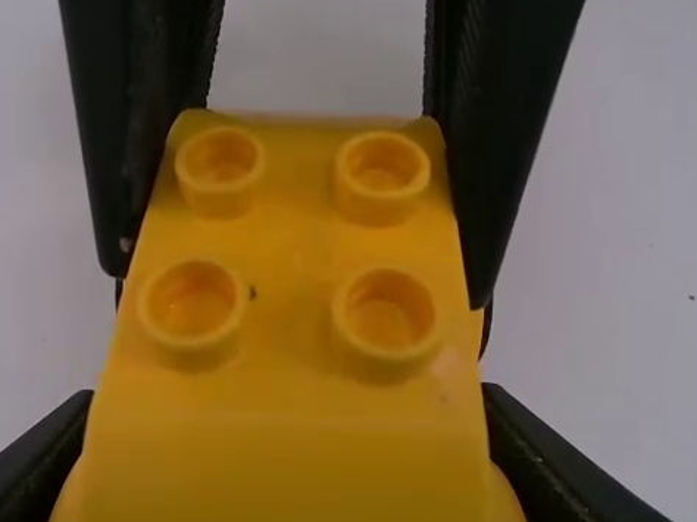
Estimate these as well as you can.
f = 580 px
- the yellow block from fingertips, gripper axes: Right: 0.000 metres, up: 0.034 metres, back: 0.031 metres
